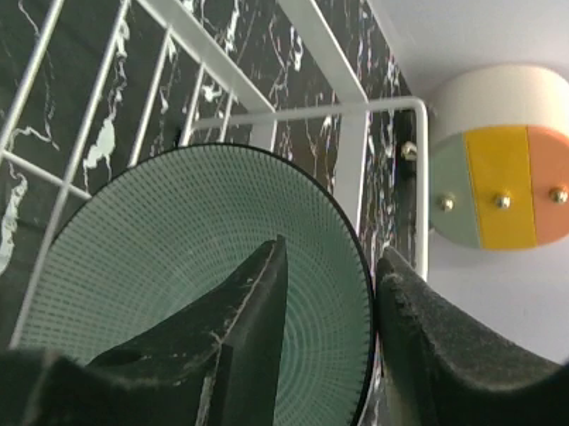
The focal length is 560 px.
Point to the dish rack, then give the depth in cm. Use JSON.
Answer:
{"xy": [357, 140], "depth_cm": 27.4}

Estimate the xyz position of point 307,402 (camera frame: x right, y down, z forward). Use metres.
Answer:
(0.006, 0.049, 0.145)

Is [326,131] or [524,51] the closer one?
[326,131]

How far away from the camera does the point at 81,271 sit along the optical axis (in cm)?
15.9

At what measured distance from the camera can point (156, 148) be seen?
300 mm

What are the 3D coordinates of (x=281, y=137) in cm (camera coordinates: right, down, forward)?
(-0.2, -5.9, 43.5)

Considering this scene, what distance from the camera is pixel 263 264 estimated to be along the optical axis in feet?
0.406

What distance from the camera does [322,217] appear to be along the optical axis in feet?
0.489

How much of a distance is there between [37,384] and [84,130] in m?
0.236

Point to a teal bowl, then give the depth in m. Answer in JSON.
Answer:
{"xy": [168, 272], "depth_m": 0.164}

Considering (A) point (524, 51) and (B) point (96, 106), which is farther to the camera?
(A) point (524, 51)

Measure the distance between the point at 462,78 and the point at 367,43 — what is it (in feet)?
0.699

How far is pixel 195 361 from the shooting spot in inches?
2.83

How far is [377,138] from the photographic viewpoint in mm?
676

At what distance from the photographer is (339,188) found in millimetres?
266

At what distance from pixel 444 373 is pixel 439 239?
0.942 meters

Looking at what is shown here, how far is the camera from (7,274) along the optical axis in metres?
0.219

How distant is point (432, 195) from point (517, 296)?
0.257 meters

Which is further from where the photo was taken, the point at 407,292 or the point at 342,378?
the point at 342,378
